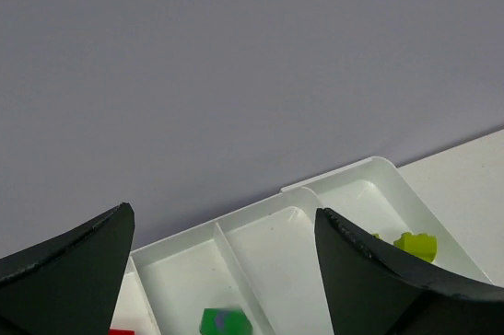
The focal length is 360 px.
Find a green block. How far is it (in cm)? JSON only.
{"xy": [225, 329], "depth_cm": 28.8}
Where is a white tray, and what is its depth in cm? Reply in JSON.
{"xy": [250, 259], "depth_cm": 34.5}
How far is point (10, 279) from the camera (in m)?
0.074
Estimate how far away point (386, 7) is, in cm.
22.5
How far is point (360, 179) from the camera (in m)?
0.418
